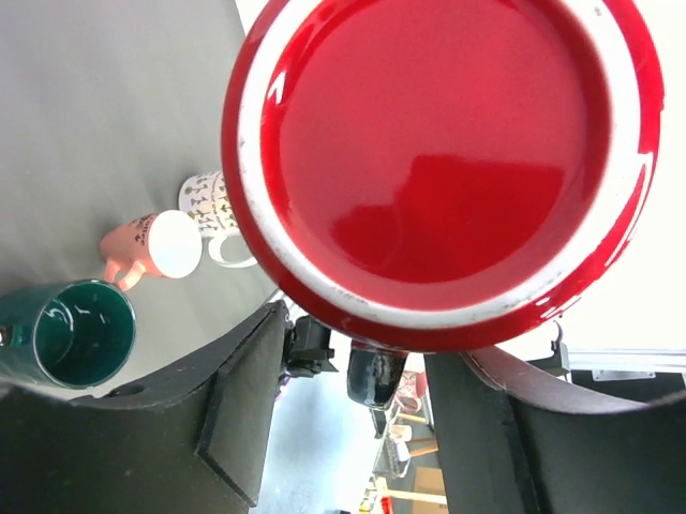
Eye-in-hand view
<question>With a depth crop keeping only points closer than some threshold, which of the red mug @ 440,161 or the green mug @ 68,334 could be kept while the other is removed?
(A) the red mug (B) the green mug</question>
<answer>A</answer>
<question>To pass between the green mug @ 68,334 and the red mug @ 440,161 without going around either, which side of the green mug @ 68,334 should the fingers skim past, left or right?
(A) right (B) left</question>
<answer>A</answer>
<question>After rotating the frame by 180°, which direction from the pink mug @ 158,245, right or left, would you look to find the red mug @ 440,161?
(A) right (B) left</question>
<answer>B</answer>
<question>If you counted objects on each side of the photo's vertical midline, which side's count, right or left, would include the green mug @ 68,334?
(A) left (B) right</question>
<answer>A</answer>
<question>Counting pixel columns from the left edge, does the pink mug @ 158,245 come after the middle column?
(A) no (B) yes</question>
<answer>A</answer>
